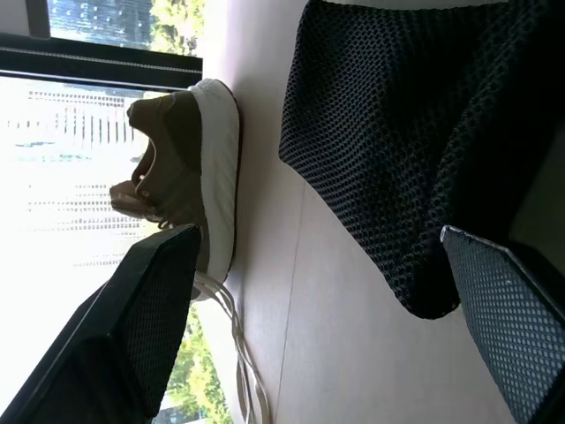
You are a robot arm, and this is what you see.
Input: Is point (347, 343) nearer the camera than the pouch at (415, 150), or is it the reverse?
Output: the pouch at (415, 150)
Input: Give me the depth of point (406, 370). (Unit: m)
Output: 0.138 m
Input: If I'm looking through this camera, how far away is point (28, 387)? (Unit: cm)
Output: 5.1 cm
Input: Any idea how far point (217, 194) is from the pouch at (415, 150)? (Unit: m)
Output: 0.265 m
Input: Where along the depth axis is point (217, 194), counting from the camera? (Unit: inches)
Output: 13.8 in
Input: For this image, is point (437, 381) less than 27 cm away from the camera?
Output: yes
